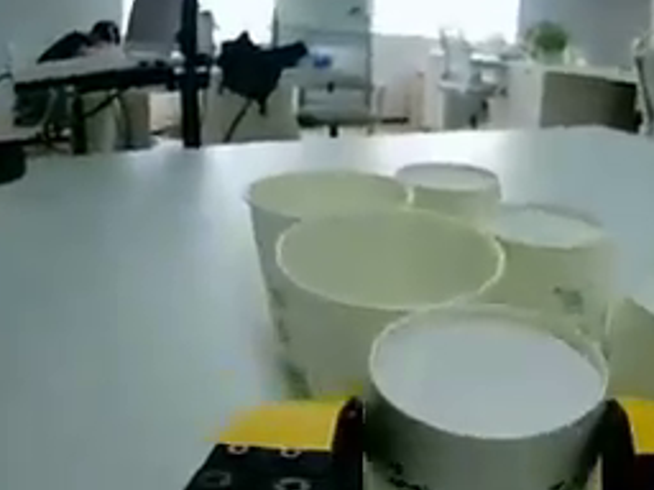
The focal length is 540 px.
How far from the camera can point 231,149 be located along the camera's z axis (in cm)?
72.1

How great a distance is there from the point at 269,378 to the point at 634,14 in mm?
6958

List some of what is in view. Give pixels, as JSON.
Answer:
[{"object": "tabletop", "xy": [11, 381]}]

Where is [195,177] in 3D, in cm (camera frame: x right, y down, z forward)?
(-14.8, -7.0, 59.0)

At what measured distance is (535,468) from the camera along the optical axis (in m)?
0.087

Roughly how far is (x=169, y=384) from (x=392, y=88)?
491.2 cm

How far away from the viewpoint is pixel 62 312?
0.300m

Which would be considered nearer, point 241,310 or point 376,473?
point 376,473

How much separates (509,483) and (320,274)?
0.097m

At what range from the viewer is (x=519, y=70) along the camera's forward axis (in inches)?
144.59

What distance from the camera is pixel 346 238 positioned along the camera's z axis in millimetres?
188

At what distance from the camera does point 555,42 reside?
383.9 centimetres

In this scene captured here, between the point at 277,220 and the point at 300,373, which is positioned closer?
the point at 277,220

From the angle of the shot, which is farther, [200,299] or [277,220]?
[200,299]

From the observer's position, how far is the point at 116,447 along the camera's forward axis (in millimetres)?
201

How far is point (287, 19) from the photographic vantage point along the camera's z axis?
13.624 feet

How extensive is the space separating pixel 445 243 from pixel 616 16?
6690 mm

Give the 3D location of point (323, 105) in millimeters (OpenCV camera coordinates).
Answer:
(-36, -829, 3202)
